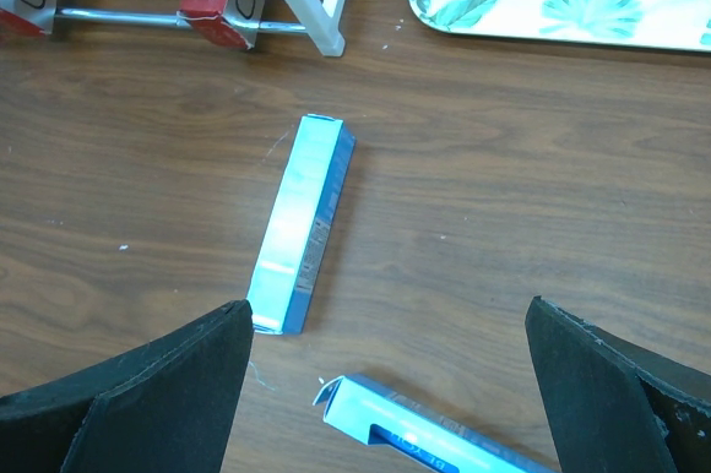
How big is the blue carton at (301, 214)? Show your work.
Real size ≈ 15.9 cm
Opposite edges: (268, 332), (329, 117)
Size in pixels = √((329 − 268)² + (332 − 117)²) = 223 px
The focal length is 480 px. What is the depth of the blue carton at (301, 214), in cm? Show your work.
Distance = focal length × real size ÷ size in pixels = 480 × 15.9 ÷ 223 = 34.2 cm
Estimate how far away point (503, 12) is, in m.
0.37
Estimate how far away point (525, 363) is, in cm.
33.0
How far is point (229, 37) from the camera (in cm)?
37.6
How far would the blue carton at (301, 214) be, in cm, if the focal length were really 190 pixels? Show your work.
Distance = focal length × real size ÷ size in pixels = 190 × 15.9 ÷ 223 = 13.5 cm
